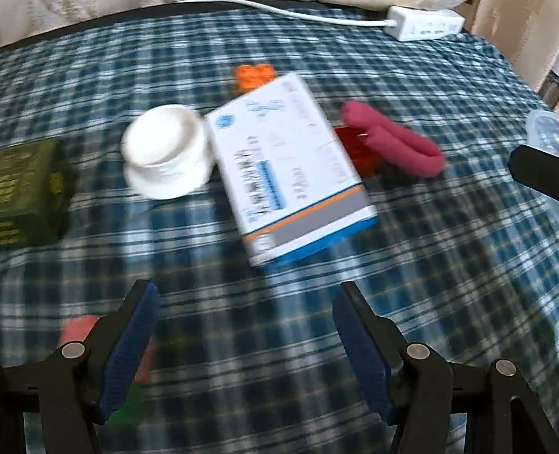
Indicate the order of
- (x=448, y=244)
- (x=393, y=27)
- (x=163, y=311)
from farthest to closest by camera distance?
1. (x=393, y=27)
2. (x=448, y=244)
3. (x=163, y=311)

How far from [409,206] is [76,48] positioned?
1.264 ft

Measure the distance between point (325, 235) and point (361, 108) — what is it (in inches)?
3.85

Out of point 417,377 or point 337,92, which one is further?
point 337,92

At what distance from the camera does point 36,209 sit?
0.134m

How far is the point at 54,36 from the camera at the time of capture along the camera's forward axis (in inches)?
11.93

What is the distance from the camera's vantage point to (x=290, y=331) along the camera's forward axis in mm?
157

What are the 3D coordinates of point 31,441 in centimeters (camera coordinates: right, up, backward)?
(-11.9, -11.4, -10.1)

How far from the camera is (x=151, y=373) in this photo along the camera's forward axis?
0.440 feet

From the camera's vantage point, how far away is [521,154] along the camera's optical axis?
5.02 inches

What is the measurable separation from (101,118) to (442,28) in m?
0.495

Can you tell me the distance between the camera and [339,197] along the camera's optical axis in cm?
15.4

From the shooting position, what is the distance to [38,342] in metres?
0.129

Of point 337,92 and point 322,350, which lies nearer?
point 322,350

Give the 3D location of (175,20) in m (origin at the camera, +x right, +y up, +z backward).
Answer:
(-0.126, 0.258, -0.335)

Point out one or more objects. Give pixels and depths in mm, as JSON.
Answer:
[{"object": "plaid cloth", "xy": [296, 370], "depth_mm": 147}]

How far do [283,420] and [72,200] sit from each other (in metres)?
0.176

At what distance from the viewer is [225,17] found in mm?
350
